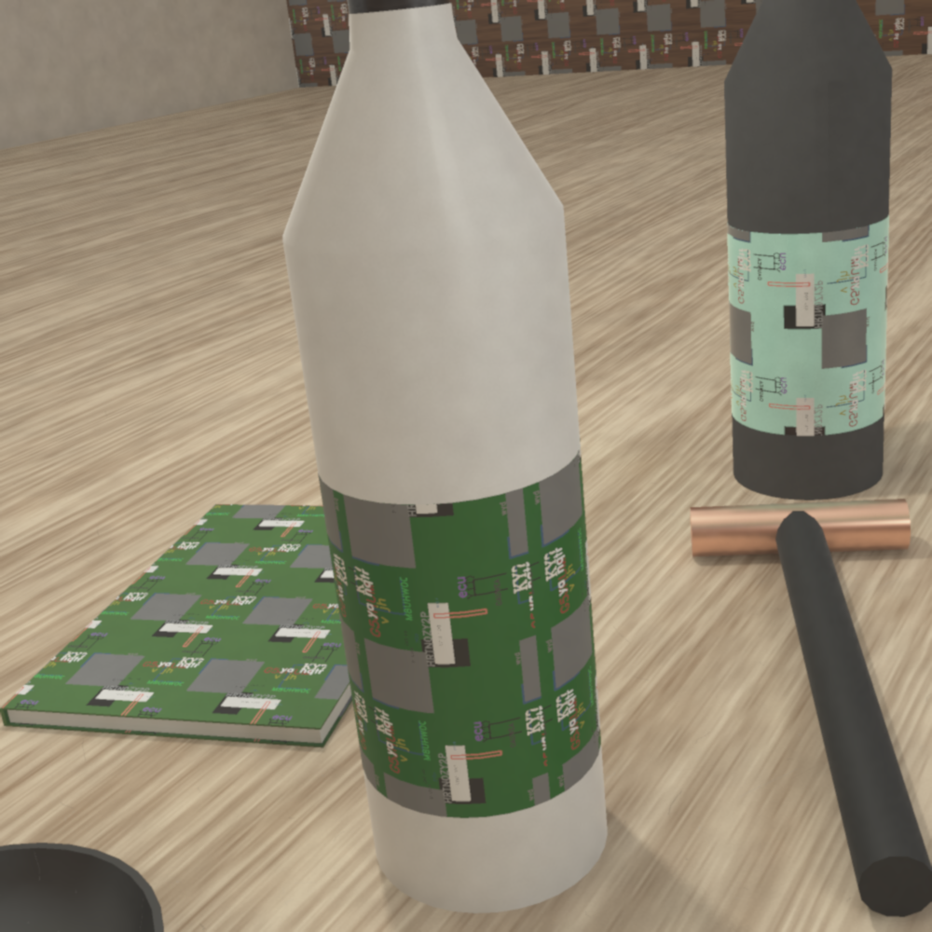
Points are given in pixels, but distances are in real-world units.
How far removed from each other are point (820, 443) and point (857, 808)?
31.7 cm

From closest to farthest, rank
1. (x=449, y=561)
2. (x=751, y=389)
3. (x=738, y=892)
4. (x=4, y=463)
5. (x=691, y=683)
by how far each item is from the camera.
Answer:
(x=449, y=561) < (x=738, y=892) < (x=691, y=683) < (x=751, y=389) < (x=4, y=463)

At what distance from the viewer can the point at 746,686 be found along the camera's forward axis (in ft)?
1.83

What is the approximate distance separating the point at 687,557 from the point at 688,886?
0.26m

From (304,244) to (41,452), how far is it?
638 mm

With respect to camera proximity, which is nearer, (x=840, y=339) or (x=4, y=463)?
(x=840, y=339)

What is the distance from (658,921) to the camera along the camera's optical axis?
0.43 m

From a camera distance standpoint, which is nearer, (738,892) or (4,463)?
(738,892)

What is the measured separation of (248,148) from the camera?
103.86 inches

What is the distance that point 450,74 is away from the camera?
366mm

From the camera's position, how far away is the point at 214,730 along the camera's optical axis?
560mm

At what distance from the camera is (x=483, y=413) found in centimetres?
37.6

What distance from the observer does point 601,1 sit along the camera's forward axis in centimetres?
344.6

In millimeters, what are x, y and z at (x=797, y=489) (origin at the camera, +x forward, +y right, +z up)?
(733, 191, -14)

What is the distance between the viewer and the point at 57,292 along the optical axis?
58.38 inches

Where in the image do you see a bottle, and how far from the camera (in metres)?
[450, 470], 0.380 metres

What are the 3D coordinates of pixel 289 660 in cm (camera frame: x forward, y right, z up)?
(59.9, -8.3, -9.2)

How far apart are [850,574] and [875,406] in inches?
4.97
